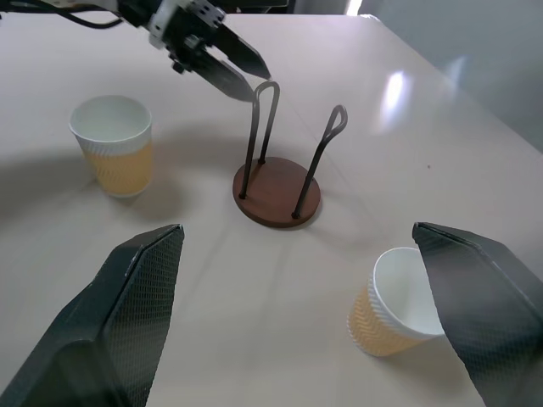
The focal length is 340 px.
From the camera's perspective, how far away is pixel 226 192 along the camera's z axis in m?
0.387

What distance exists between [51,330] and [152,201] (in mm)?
315

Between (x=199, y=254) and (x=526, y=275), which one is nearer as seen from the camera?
(x=526, y=275)

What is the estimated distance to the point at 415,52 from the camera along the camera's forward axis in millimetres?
776

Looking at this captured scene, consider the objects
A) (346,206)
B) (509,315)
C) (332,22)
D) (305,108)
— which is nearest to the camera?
(509,315)

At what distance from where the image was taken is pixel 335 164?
45.3 cm

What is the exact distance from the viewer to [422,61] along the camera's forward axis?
2.442 feet

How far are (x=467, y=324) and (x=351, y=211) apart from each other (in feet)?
1.095

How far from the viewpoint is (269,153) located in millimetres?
443

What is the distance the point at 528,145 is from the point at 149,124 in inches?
25.19

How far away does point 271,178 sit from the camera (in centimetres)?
40.5

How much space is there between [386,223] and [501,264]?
347 millimetres

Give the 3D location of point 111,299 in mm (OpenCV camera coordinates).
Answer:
(-30, 18, 63)

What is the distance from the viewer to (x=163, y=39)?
0.309m

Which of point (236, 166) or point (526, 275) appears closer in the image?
point (526, 275)

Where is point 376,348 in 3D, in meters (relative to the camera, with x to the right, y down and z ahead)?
(0.092, 0.124, 0.285)

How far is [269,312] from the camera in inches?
12.08

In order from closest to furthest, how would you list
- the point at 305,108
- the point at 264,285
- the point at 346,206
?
the point at 264,285 → the point at 346,206 → the point at 305,108

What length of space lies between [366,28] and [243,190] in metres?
0.642

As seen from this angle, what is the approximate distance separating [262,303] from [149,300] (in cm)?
24.7

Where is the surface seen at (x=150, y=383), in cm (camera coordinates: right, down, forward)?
(-2.6, 4.0, 7.5)

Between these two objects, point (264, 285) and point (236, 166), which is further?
point (236, 166)

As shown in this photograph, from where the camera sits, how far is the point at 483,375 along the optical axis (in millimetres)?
73
